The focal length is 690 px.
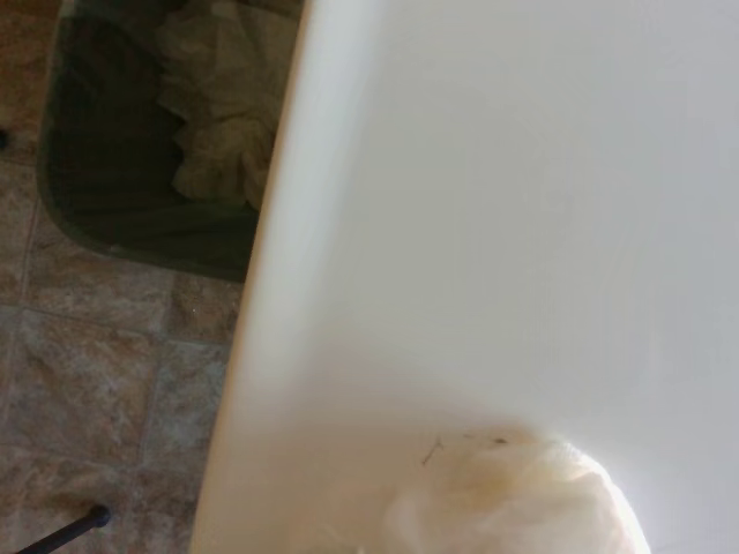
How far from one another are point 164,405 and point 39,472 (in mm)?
211

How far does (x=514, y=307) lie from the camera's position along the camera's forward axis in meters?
0.176

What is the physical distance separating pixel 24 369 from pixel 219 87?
53.9 centimetres

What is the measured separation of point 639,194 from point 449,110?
52mm

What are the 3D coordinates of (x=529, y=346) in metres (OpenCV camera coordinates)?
(0.038, 0.017, 0.177)

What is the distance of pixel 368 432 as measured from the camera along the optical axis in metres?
0.178

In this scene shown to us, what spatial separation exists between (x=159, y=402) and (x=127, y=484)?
0.132 meters

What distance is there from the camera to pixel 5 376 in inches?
40.65

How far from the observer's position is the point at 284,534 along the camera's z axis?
18.1cm

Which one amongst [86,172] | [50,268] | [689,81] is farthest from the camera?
[50,268]

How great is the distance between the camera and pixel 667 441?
0.179 meters

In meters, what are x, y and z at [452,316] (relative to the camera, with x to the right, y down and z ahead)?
(0.019, 0.009, 0.176)

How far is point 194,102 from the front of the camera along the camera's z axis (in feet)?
2.759

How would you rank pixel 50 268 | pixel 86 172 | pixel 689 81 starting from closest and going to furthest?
pixel 689 81 < pixel 86 172 < pixel 50 268

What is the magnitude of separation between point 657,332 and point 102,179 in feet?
2.077

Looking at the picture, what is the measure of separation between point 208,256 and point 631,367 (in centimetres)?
51.8

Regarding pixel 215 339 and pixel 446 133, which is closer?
pixel 446 133

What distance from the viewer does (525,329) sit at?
0.580ft

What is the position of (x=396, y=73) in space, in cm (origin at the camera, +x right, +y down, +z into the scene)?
(0.4, -5.1, 17.0)

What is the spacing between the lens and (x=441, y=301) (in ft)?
0.577

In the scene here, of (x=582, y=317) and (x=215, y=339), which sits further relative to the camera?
(x=215, y=339)

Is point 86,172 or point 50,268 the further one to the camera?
point 50,268

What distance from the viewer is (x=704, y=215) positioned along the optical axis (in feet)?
0.571
